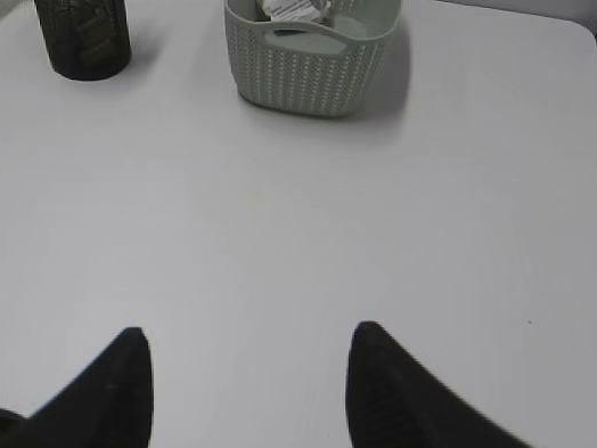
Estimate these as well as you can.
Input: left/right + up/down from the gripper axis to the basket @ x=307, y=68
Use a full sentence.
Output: You point straight at the basket @ x=307, y=68 after moving 5.2cm to the right and 1.9cm up.
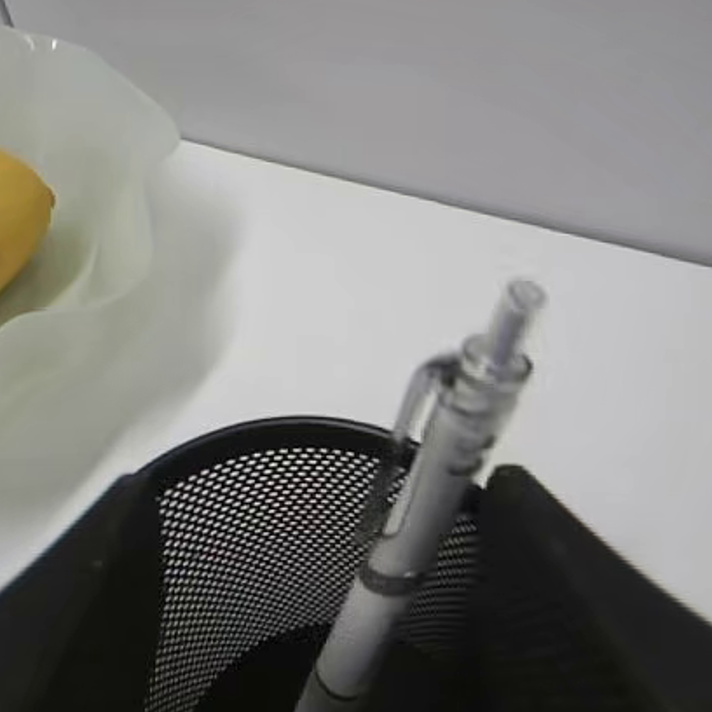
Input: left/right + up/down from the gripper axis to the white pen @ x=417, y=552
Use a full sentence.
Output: You point straight at the white pen @ x=417, y=552 after moving 1.5cm to the right and 0.6cm down.
